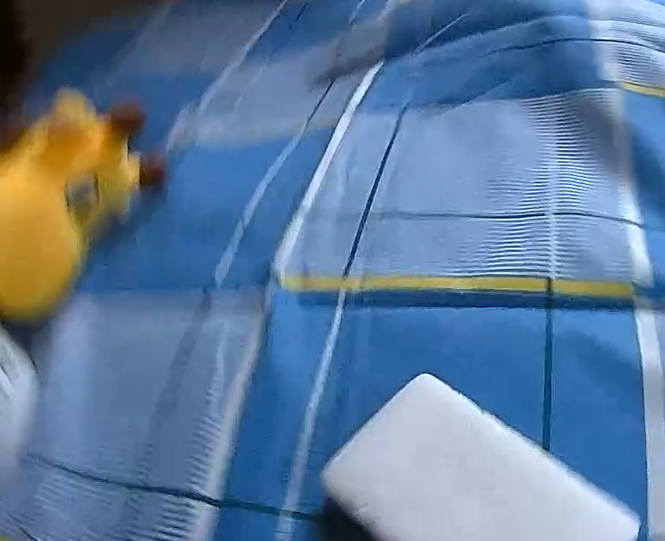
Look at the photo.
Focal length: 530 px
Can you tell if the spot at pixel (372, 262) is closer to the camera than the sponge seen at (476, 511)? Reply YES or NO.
NO
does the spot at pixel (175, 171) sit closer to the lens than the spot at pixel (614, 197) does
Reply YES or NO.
NO
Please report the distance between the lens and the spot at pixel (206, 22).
about 60.8 cm
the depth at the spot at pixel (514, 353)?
about 20.1 cm
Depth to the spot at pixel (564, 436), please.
about 17.1 cm
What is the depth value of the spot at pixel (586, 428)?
about 17.0 cm
